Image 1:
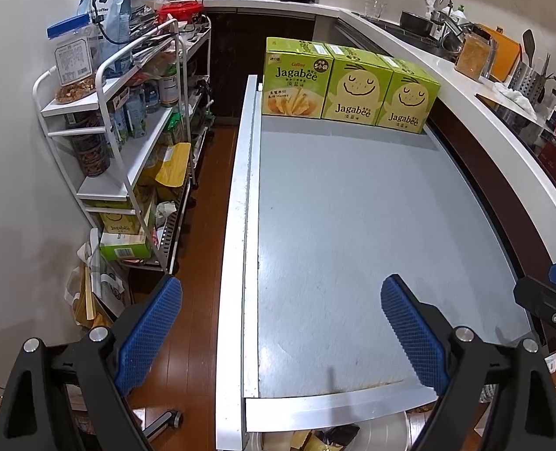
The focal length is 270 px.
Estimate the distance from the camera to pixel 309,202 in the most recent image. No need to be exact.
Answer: Approximately 313 mm.
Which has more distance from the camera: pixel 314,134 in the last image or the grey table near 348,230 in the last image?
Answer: Pixel 314,134 in the last image.
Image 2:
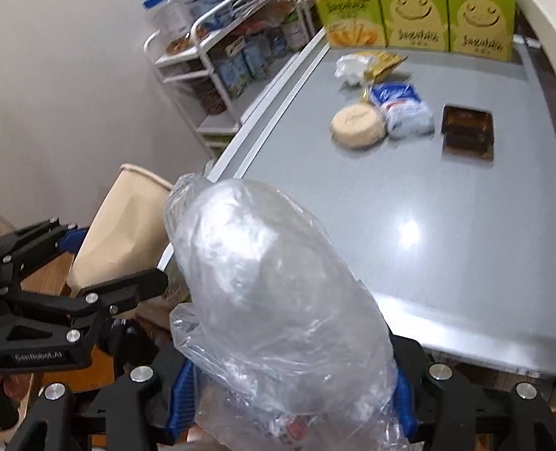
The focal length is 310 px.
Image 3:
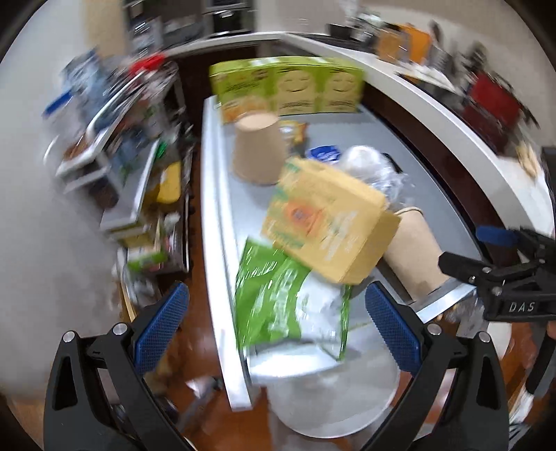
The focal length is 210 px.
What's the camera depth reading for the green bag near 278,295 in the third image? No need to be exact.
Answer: Approximately 183 mm.
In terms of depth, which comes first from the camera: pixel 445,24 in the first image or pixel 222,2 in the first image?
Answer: Pixel 445,24 in the first image.
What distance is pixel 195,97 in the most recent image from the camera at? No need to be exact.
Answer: Approximately 1181 mm.
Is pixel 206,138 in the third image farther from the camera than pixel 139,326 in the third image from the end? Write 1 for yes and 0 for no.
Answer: 1
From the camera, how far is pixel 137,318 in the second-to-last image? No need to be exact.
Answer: Approximately 857 mm.
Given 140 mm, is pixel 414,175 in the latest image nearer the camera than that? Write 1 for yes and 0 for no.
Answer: 0
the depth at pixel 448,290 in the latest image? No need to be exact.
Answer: Approximately 192 mm.
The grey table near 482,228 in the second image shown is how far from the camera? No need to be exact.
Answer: Approximately 222 mm.
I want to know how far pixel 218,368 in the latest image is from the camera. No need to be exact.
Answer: Approximately 724 mm.
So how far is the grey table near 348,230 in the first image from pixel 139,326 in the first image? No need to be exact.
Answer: Approximately 251 mm.
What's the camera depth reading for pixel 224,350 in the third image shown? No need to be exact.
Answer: Approximately 160 mm.
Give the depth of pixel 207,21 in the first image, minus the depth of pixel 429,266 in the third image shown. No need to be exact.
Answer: 806 mm.
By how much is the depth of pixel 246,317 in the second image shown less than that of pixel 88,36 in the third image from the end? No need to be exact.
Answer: 234 mm.
